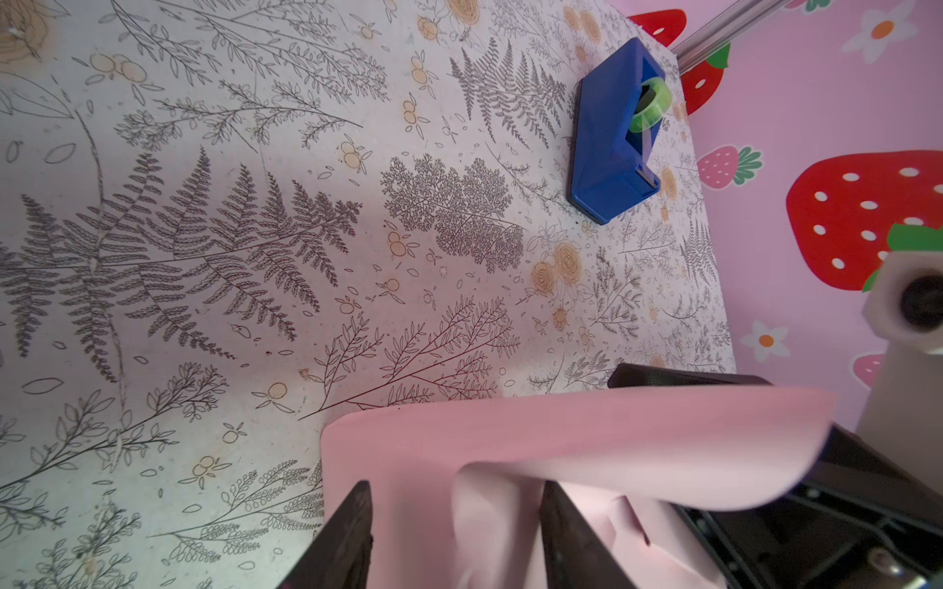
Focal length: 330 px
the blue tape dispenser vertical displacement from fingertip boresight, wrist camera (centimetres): 8.3 up
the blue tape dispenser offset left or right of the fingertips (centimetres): 15.0 to the right
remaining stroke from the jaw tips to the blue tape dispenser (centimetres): 28.4
